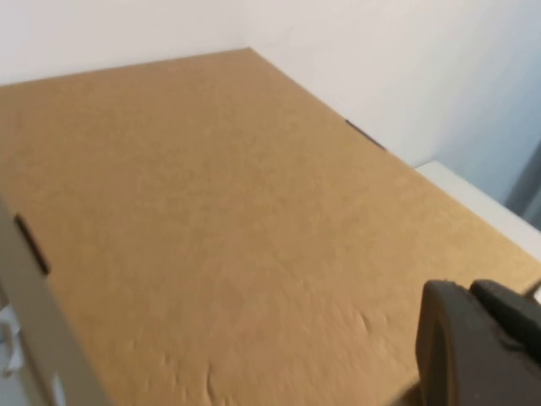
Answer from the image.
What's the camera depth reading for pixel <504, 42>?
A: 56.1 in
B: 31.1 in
B
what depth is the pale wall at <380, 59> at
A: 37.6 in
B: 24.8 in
B
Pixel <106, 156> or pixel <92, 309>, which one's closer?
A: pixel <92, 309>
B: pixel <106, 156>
A
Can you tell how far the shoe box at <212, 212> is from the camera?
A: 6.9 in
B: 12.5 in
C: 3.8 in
B
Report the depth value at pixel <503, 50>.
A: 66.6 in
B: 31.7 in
B
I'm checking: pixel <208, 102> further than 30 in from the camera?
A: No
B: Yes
A
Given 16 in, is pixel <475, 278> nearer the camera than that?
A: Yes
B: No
A
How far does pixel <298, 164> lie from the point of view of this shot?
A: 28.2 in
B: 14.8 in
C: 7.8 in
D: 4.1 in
B
